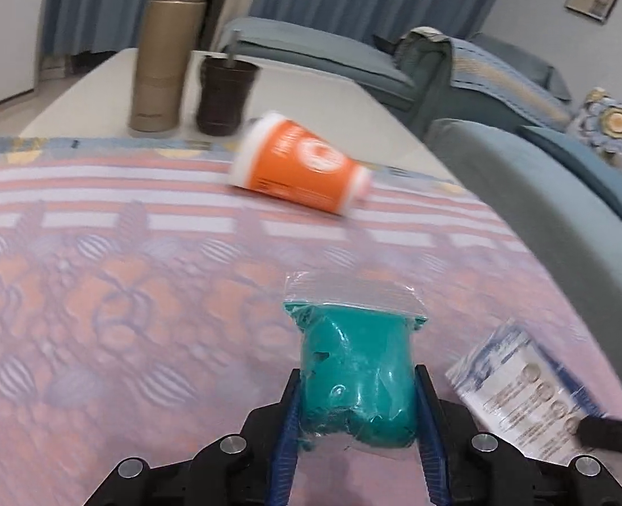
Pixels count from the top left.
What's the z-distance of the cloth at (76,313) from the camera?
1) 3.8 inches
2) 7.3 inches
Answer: 2)
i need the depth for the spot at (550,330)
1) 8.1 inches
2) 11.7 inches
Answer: 2)
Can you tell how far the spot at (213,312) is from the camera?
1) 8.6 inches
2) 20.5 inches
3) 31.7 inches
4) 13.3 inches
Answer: 1)
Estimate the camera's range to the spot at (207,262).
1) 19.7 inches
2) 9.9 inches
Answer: 2)
